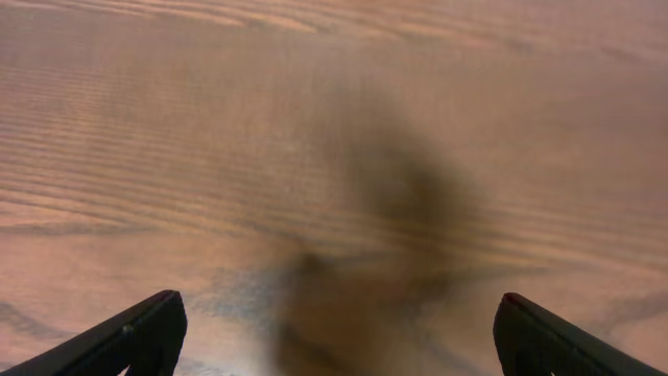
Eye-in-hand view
The surface at (230, 22) appears at a camera distance of 28.5 cm.
In the real scene, the surface at (359, 332) and the surface at (39, 17) are separated by 36.0 cm, point to point.
Looking at the surface at (414, 31) and the surface at (359, 332), the camera sits closer to the surface at (359, 332).
The surface at (348, 229) lies at roughly 21.4 cm from the camera.
The depth of the surface at (607, 31) is 29.0 cm.
Between the surface at (390, 345) and the surface at (414, 31), the distance is 24.2 cm.
From the lens, the surface at (39, 17) is about 28.4 cm away.
Looking through the camera, the surface at (390, 345) is about 18.7 cm away.
